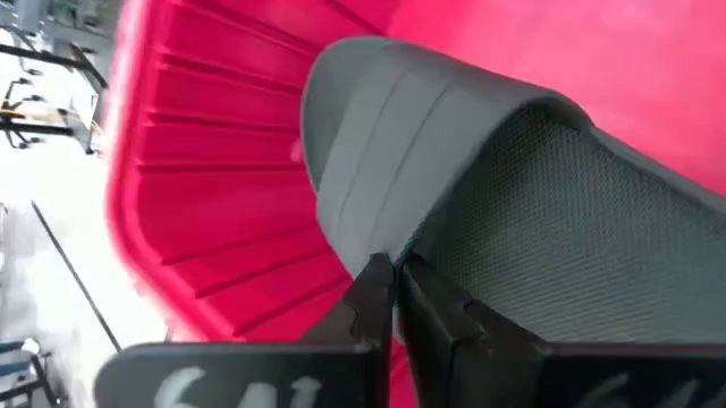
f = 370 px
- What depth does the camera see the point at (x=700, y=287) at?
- I'd estimate 11.9 centimeters.
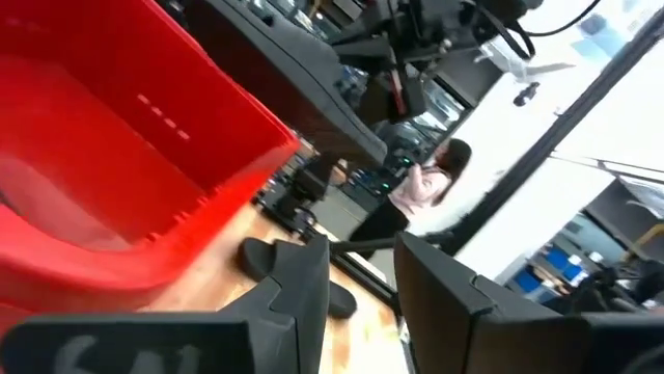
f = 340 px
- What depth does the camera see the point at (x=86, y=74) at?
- I'd estimate 60.6 centimeters.
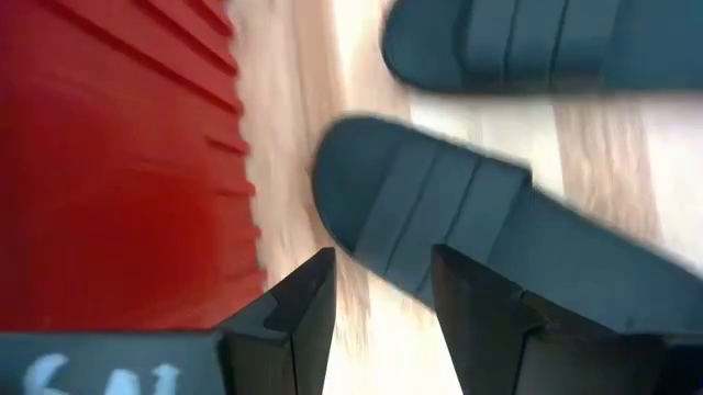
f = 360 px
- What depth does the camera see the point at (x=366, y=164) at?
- I'd estimate 22.7 centimeters.
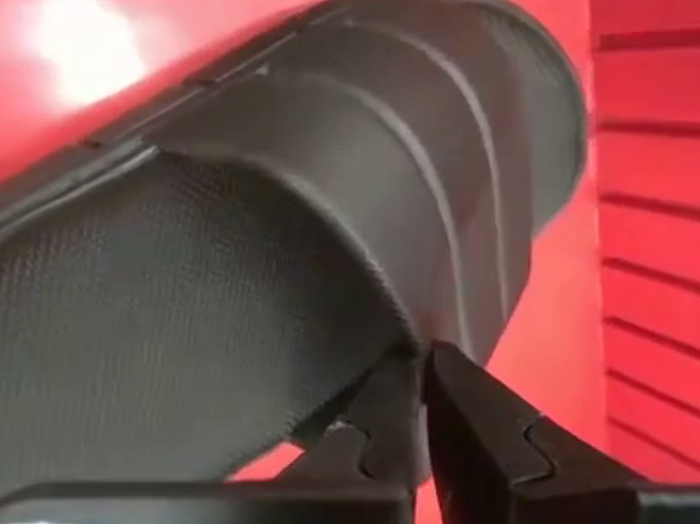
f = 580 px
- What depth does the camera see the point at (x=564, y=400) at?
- I'd estimate 28.8 centimeters.
